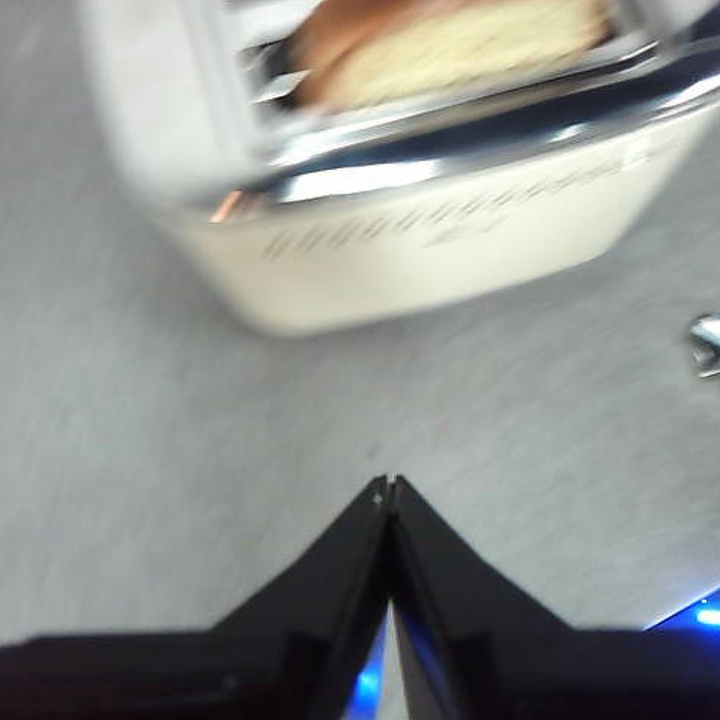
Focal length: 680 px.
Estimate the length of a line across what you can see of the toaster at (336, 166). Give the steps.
True size ≈ 22.8 cm
Edge pixels: (119, 166), (675, 166)
Apparent size = 675 − 119 = 556 px
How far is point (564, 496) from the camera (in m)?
0.391
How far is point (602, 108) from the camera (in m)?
0.242
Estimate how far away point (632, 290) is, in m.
0.416
